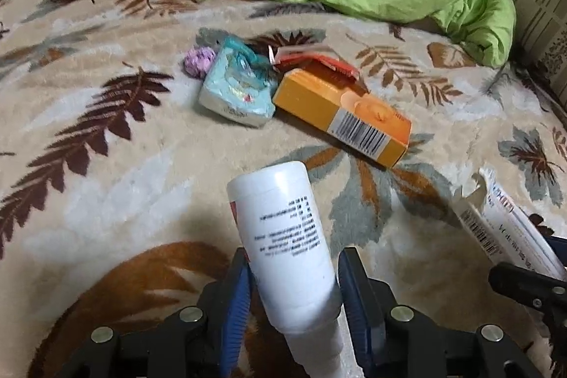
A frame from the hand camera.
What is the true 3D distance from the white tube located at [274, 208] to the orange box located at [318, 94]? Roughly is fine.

about 5 inches

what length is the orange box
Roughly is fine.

about 4 inches

